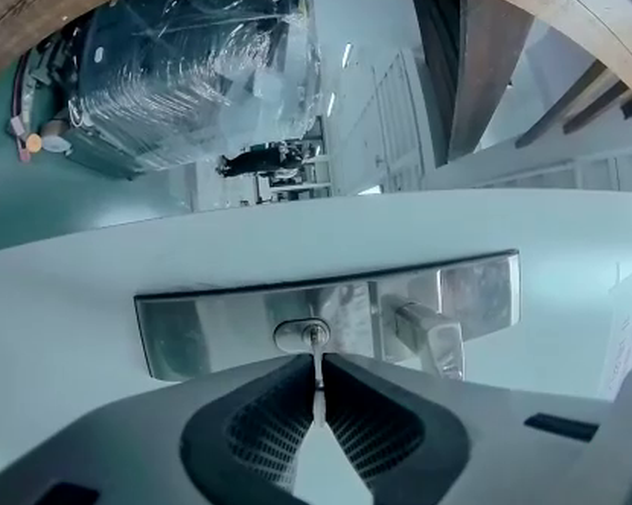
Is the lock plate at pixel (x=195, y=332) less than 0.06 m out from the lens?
Nope

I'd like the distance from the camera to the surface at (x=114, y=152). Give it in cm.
Close to 72.6 cm.

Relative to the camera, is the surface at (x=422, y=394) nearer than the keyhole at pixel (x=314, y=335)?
Yep

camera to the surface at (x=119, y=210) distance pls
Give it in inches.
The camera is 44.5 in from the surface at (x=119, y=210).

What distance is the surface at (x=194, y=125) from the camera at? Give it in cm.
Roughly 70.9 cm from the viewpoint.

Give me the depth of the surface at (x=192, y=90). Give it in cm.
Roughly 54.9 cm.

